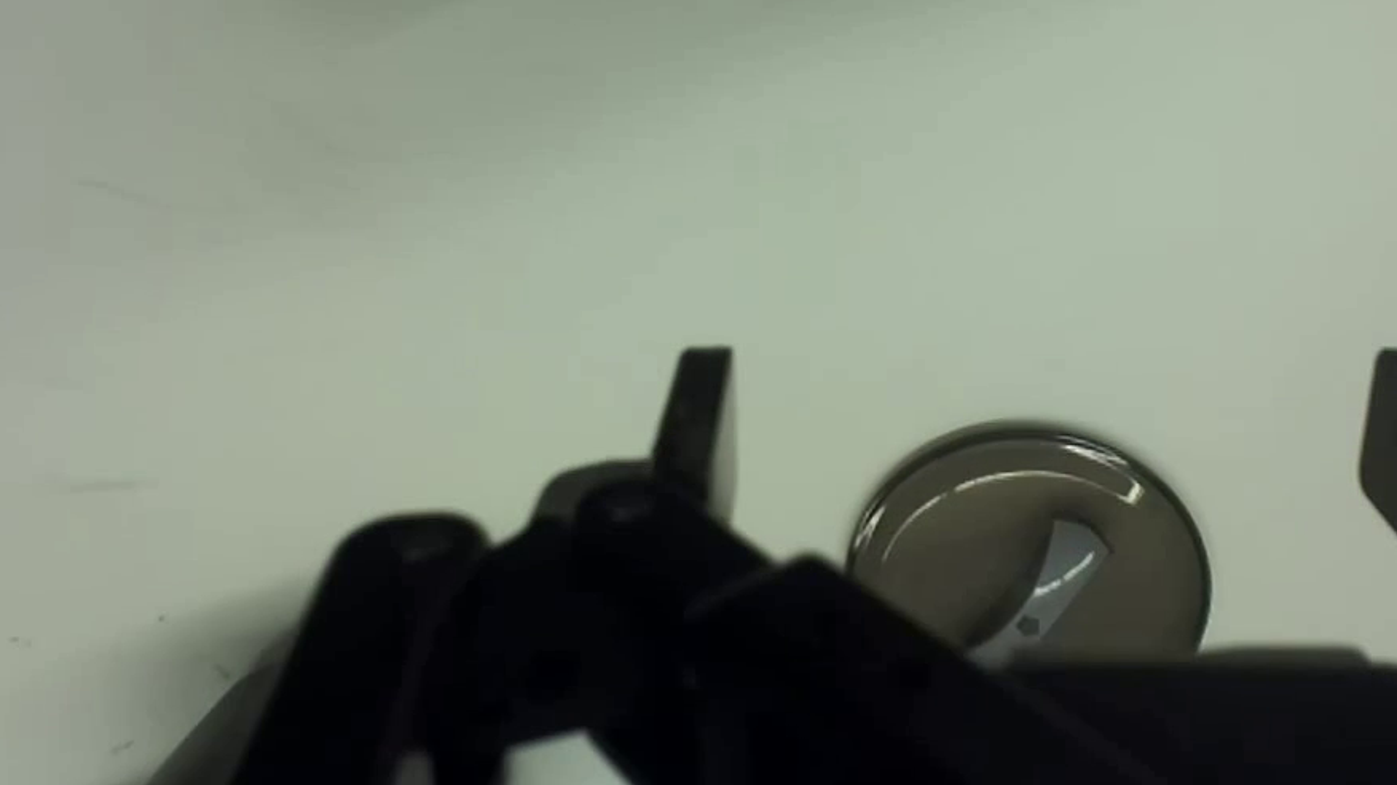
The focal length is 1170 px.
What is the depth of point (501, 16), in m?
0.333
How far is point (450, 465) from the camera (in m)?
0.379
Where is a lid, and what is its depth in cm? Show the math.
Position in the image: (970, 535)
Opposite edges: (846, 548), (1200, 533)
Apparent span = √((1200 − 846)² + (548 − 533)²) = 354 px
Physical span ≈ 10.8 cm
Distance = focal length × physical span / apparent span = 1170 × 10.8 / 354 = 35.7 cm
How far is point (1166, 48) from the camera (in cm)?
31.6
